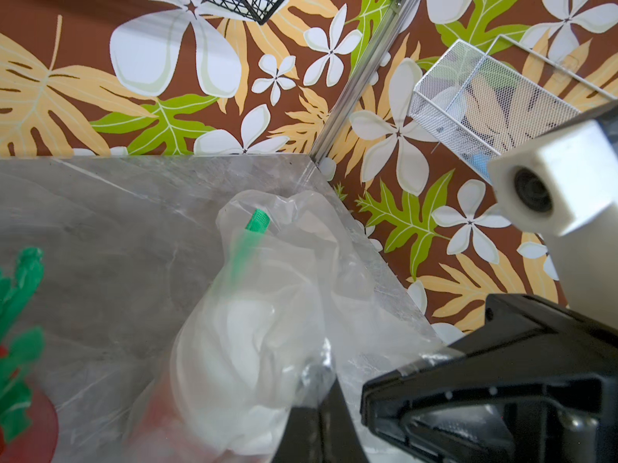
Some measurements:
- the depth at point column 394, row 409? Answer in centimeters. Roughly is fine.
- 10 cm
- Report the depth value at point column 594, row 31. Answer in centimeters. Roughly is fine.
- 34 cm
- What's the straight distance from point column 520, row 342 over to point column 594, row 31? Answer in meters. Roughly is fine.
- 0.49 m
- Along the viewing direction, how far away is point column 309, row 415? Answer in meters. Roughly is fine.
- 0.07 m
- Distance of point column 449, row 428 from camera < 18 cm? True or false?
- true
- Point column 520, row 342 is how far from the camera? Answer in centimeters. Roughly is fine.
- 10 cm
